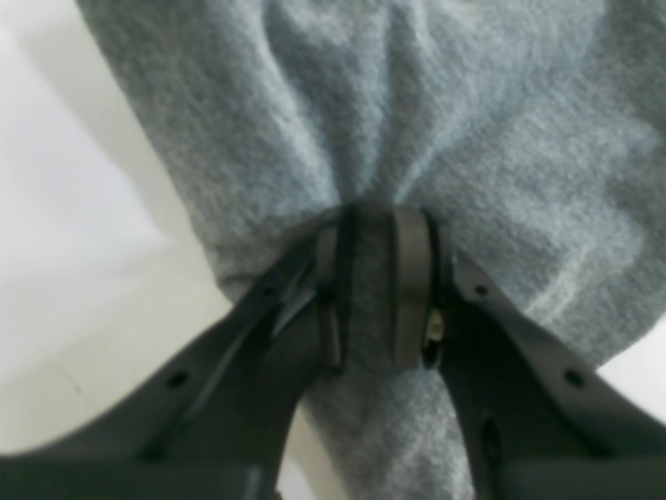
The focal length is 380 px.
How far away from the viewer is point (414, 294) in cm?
8.7

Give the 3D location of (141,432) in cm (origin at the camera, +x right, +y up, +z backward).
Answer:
(-2.5, -2.5, -5.4)

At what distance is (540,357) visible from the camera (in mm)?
60

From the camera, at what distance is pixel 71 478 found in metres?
0.044

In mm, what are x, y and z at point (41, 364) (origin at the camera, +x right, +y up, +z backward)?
(-68, -27, -97)

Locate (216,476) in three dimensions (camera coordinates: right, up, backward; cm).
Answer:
(-1.3, -2.5, -4.3)

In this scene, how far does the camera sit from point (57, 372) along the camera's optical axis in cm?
9.8

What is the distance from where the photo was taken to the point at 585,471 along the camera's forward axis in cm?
3.8

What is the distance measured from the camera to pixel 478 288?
8.1 cm

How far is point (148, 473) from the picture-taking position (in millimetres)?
43

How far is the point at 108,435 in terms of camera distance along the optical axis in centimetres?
5.4

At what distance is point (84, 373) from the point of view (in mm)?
100
